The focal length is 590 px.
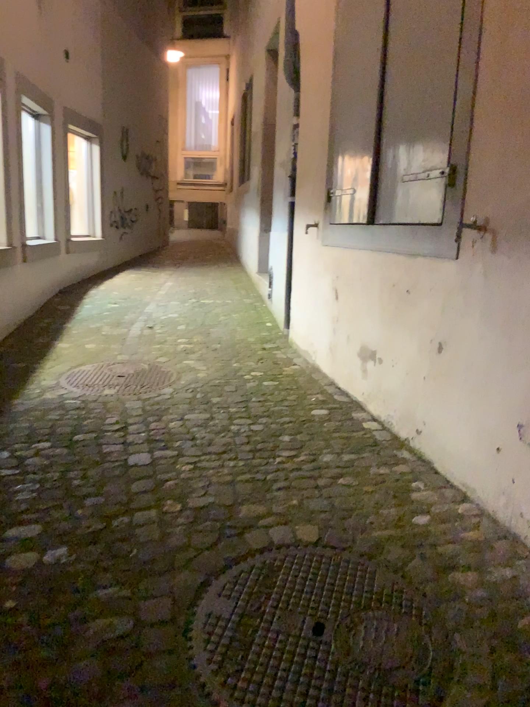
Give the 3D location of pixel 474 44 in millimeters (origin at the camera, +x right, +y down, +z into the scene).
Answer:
(782, -1117, 2168)

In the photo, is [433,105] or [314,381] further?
[314,381]

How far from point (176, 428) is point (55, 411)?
677mm

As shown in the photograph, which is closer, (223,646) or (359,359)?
(223,646)

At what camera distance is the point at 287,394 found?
11.0 ft

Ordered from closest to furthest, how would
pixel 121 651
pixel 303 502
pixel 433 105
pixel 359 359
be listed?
pixel 121 651
pixel 303 502
pixel 433 105
pixel 359 359

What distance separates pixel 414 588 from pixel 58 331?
3469 mm

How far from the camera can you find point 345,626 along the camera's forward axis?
1.65m

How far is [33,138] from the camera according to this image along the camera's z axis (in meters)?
4.66

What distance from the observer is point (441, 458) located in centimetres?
252

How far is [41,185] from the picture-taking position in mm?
4863

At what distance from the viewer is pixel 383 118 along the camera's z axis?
287 cm

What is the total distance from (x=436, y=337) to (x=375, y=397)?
0.68 metres

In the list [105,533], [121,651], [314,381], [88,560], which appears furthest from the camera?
[314,381]

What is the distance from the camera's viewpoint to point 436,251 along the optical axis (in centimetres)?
244

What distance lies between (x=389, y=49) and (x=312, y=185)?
124 cm

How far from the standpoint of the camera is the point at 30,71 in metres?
4.61

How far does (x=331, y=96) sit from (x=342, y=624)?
2.94 meters

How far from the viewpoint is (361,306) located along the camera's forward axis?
10.5 ft

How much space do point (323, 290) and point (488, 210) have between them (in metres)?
1.71

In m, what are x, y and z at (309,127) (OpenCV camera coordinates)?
(0.30, -1.47, 3.93)

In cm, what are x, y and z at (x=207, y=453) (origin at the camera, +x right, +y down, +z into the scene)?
(-25, 48, 262)
